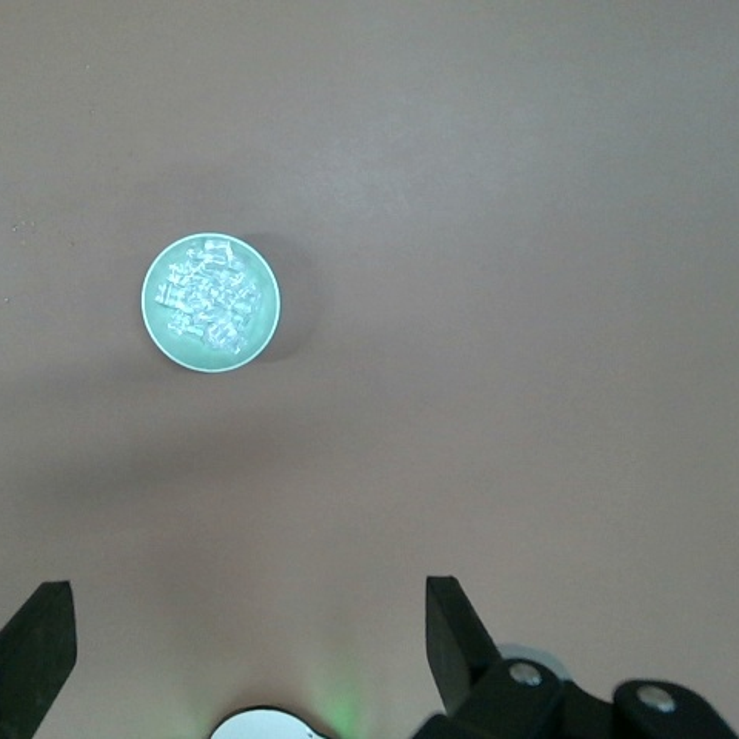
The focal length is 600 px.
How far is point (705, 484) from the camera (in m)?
0.664
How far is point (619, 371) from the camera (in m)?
0.639
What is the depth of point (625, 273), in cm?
61.7
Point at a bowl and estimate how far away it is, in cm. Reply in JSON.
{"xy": [160, 322], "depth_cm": 59.9}
